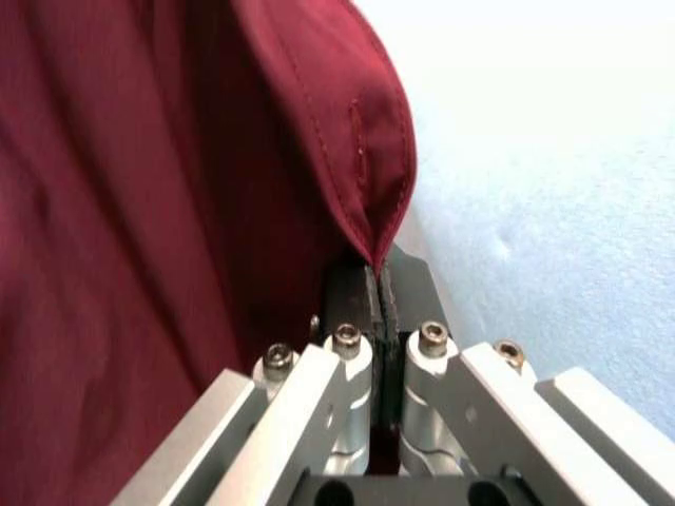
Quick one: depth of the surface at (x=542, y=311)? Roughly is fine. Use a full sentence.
Looking through the camera, the surface at (x=542, y=311) is about 32 centimeters away.
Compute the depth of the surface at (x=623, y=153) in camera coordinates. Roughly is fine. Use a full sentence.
Measured from the camera, the surface at (x=623, y=153) is 28 centimeters away.
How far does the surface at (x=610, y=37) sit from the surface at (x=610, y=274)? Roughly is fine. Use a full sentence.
A string stretched from the surface at (x=610, y=274) to the surface at (x=610, y=37) would measure 15 centimeters.
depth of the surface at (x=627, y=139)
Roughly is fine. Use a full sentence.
The surface at (x=627, y=139) is at a depth of 27 centimeters.
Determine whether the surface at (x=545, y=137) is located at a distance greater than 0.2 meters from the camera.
yes
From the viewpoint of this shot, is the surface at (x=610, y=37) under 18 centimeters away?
no
